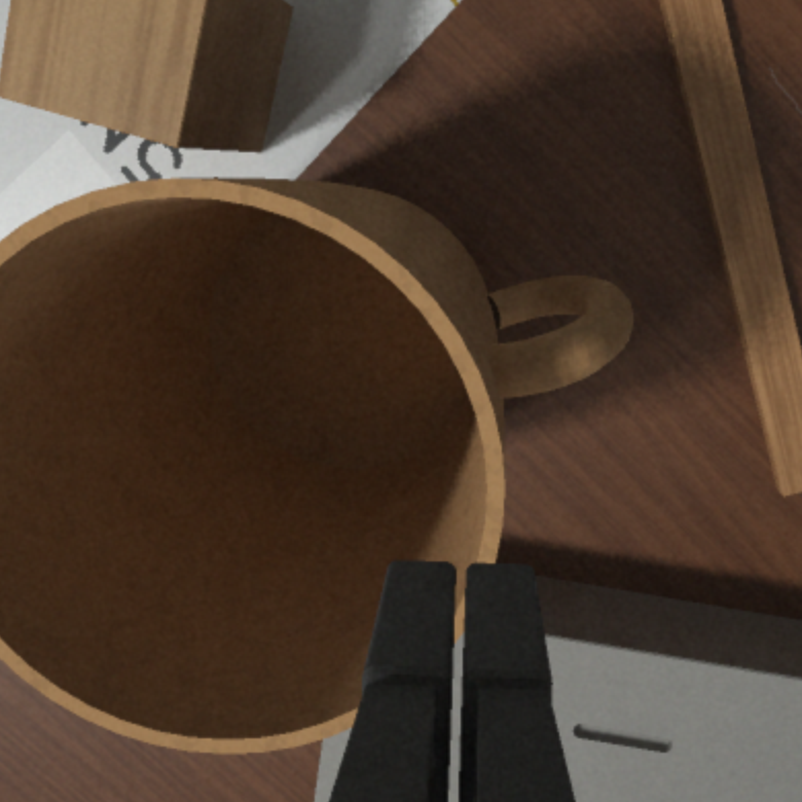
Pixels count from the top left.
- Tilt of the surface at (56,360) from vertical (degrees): 1
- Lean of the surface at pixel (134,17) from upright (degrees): 90
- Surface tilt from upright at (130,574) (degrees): 1
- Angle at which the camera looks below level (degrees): 72
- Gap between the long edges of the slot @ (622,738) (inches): 0.2
